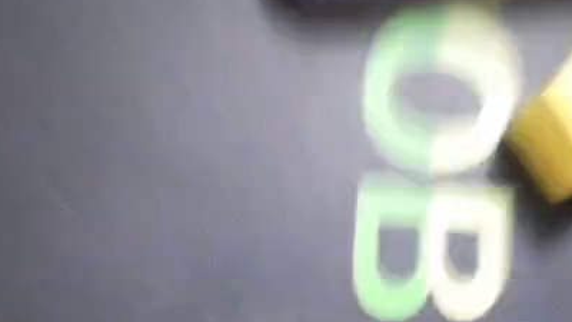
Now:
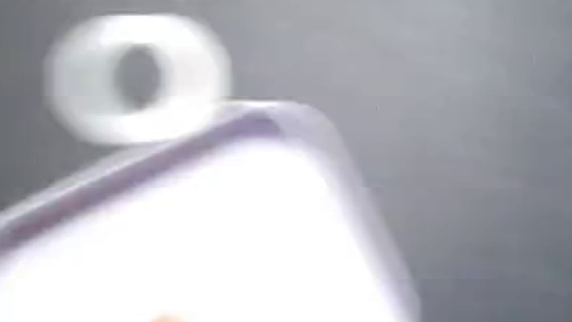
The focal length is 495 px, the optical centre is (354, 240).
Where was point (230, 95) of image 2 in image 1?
out of view
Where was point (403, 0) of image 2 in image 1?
out of view
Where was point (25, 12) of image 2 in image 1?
out of view
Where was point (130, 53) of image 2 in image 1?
out of view
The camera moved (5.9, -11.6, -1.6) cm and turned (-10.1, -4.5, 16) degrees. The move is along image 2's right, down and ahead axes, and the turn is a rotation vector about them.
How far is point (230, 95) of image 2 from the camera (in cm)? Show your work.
Same point in image 1: out of view, so can't triangulate
Estimated depth ≈ 15.7 cm
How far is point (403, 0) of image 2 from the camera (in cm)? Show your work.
Same point in image 1: out of view, so can't triangulate
Estimated depth ≈ 16.1 cm
